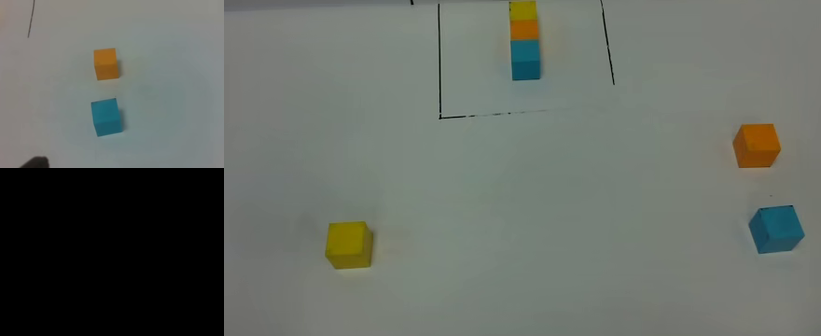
How far is it, along the gripper's heading, from the fingertips to the blue cube located at (x=107, y=117) (cm)? Tell me briefly.
Roughly 20.5 cm.
If the gripper were to line up with the blue cube located at (x=107, y=117), would it shift left or right? Tell me briefly.
Should be left.
